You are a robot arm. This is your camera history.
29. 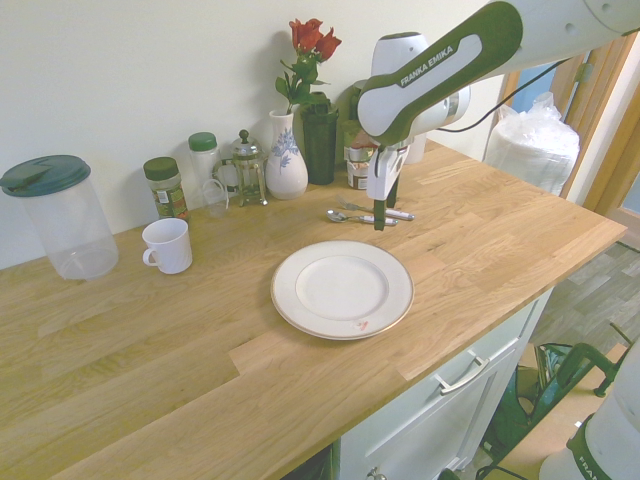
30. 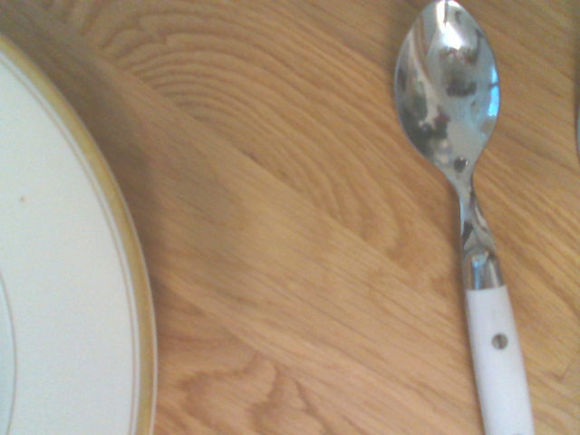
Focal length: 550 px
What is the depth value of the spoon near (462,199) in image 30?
I'd say 184 mm.

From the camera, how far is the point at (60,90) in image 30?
The depth is 187 mm.

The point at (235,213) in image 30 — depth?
187 mm.

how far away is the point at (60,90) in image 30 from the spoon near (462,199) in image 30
About 140 mm apart.

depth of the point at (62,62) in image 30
Its depth is about 187 mm.

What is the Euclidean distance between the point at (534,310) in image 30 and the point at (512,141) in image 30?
About 58 mm.

